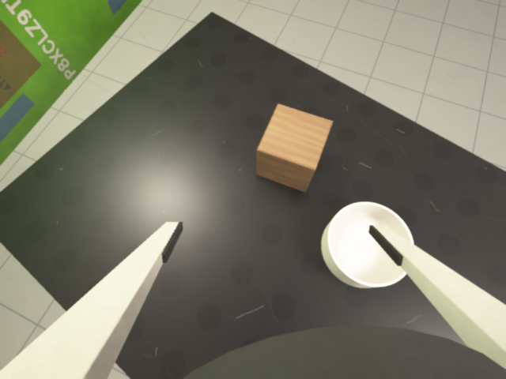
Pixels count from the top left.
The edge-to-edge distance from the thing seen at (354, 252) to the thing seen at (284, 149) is 3 centimetres.
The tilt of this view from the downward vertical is 22 degrees.
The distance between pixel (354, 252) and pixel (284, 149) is 10 centimetres.
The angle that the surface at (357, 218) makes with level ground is 0 degrees.
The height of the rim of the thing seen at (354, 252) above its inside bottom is 2 centimetres.
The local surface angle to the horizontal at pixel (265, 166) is 90 degrees.
